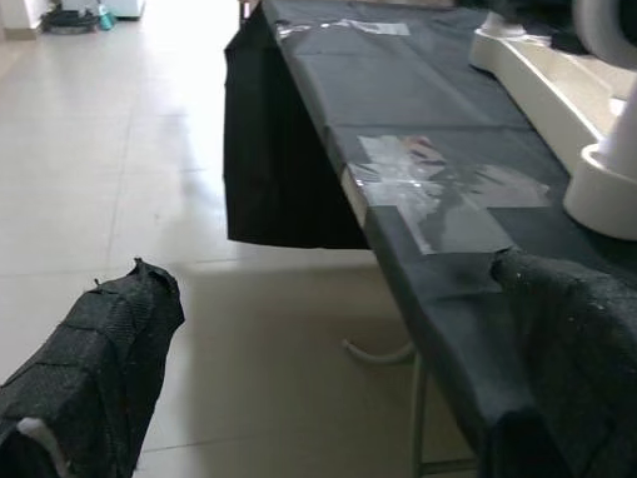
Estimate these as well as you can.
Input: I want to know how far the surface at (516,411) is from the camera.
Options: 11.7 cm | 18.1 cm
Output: 18.1 cm
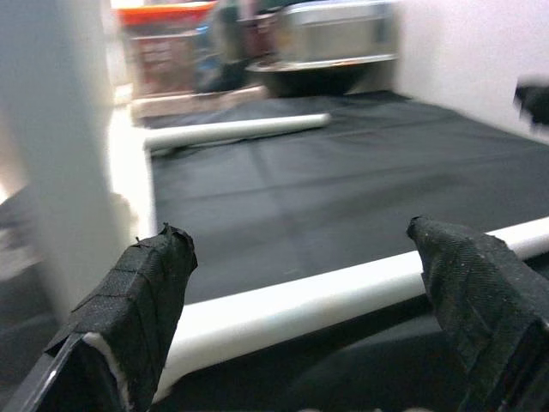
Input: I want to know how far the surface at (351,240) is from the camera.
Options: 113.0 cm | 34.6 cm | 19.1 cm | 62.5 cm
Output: 34.6 cm
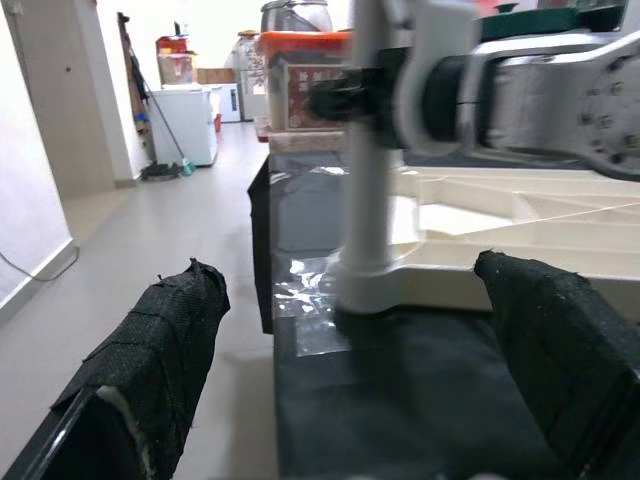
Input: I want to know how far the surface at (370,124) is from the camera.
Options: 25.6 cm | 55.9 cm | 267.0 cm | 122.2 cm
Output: 25.6 cm
